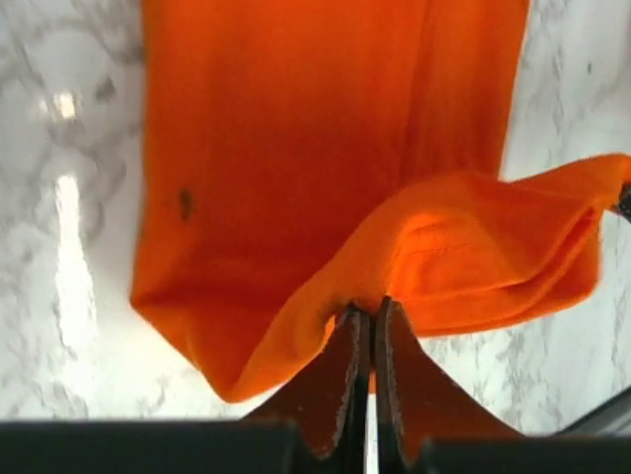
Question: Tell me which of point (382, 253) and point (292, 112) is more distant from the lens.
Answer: point (292, 112)

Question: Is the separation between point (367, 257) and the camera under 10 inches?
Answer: yes

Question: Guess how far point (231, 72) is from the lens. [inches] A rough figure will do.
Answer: 9

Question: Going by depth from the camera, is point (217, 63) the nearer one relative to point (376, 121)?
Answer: yes

